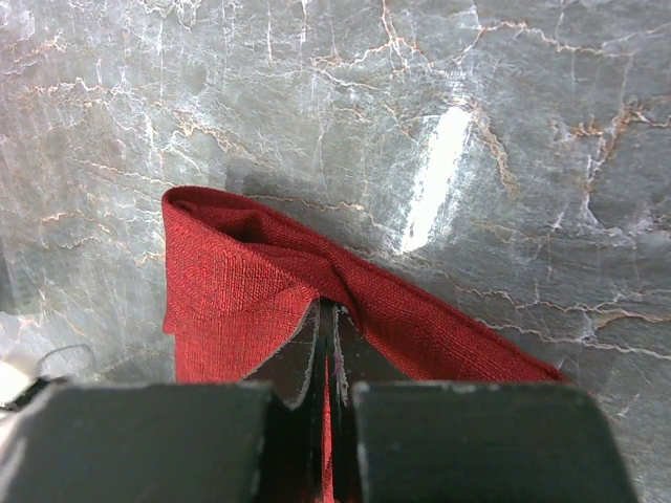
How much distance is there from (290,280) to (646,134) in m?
0.105

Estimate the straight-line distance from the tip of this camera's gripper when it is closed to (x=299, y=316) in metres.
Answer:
0.012

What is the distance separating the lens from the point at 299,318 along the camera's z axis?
0.153m

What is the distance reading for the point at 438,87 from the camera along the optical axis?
113 mm

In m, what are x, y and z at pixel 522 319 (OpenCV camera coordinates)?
(0.055, 0.019, 0.118)

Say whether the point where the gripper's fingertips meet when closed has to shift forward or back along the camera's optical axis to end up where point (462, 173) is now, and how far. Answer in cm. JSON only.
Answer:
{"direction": "back", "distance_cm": 3.3}

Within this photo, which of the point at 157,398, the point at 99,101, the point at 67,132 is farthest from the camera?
the point at 67,132

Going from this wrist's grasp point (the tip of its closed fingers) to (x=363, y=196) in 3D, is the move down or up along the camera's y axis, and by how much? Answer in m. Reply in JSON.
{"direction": "up", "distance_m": 0.039}

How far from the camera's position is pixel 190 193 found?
0.163m

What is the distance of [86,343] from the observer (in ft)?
1.066

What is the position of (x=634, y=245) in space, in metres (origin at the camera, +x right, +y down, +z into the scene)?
(0.073, -0.002, 0.098)

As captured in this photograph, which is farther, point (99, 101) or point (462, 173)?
point (99, 101)

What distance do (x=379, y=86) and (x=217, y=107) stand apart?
7.4 centimetres

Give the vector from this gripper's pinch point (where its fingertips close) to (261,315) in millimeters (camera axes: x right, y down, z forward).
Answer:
(-26, 4, 10)

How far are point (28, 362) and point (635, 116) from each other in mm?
552

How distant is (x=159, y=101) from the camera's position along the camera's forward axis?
7.24 inches

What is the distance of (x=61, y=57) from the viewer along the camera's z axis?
222 millimetres

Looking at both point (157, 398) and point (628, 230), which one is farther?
point (628, 230)

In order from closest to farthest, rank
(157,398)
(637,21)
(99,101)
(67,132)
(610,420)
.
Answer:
(157,398)
(637,21)
(610,420)
(99,101)
(67,132)

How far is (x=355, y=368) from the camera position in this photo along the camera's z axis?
0.086 meters

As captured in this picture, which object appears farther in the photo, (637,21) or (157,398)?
(637,21)

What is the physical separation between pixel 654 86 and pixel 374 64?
69 mm

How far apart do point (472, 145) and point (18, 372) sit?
0.580 m

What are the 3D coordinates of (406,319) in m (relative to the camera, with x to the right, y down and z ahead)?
(0.023, 0.022, 0.133)

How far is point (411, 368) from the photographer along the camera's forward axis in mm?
138

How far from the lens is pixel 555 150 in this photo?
0.102 m

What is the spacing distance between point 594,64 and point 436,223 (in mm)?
55
